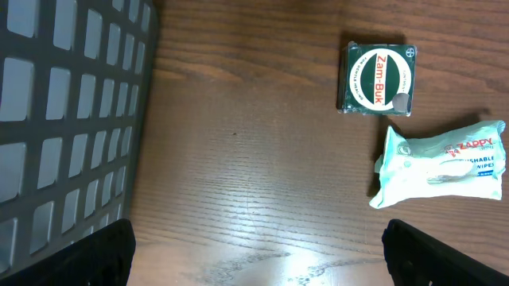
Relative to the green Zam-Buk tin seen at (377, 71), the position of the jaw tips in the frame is lower.
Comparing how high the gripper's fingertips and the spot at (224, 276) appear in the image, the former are higher.
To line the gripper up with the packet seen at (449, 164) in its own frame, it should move 171 mm right and 43 mm down.
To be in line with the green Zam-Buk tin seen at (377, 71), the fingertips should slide 110 mm right.
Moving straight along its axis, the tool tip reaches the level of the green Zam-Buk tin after 167 mm.
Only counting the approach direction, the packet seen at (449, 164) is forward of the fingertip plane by 124 mm.
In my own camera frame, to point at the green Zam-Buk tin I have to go up.
